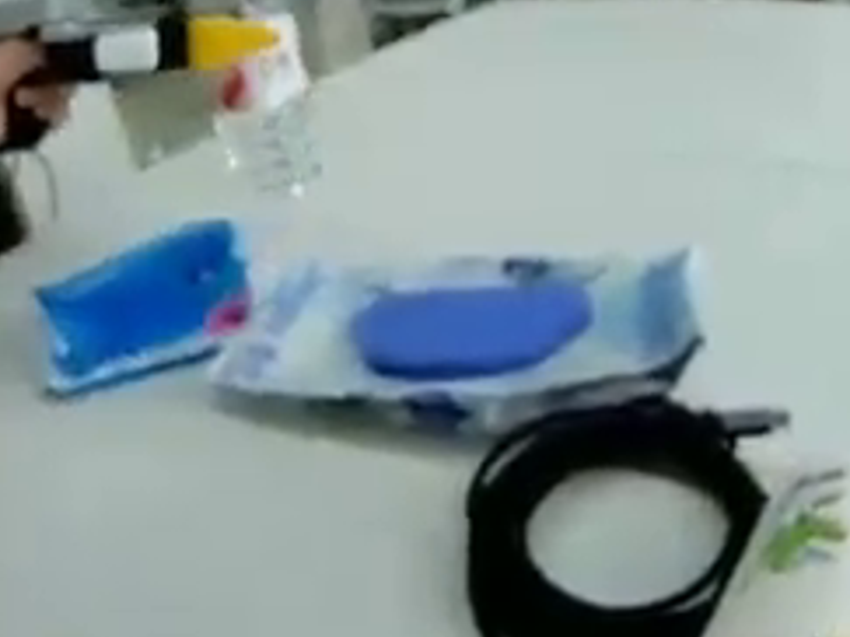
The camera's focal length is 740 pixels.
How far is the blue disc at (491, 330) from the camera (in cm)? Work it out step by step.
True span ≈ 10.4 cm
Opposite edges: (355, 340), (589, 324)
Span in the image = √((589 - 355)² + (340 - 324)²) = 235 px
Distance = focal length × true span / span in the image = 740 × 10.4 / 235 = 32.7 cm
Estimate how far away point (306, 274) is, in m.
0.39
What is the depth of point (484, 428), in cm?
28.2
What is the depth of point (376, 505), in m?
0.27
